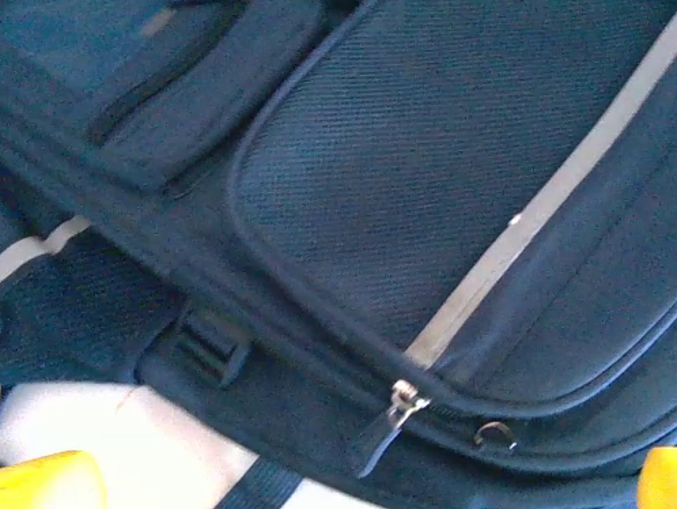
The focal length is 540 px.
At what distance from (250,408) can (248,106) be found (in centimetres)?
12.1

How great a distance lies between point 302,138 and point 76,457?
13.1 centimetres

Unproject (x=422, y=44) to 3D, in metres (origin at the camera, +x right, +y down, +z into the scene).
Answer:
(0.032, -0.079, 0.203)

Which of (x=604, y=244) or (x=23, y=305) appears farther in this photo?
(x=23, y=305)

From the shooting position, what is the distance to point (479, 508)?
19.1cm

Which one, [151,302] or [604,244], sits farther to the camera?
[151,302]

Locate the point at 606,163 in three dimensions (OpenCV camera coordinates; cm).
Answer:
(9.2, -3.1, 18.0)

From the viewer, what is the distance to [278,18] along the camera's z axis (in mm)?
224

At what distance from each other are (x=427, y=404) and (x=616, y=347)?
0.06 metres

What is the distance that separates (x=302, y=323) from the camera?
0.19 meters

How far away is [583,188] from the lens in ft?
0.58

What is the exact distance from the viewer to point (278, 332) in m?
0.20

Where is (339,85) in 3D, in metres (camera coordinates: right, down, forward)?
(0.000, -0.062, 0.198)

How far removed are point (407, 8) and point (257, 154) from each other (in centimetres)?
8.3

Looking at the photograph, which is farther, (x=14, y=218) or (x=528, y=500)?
(x=14, y=218)

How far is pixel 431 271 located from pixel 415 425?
0.05 m

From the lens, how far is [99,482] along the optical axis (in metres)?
0.10

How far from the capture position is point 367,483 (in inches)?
7.97

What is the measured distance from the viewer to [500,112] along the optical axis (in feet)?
0.64

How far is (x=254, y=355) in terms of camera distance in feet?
0.71

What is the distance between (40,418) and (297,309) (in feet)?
0.53
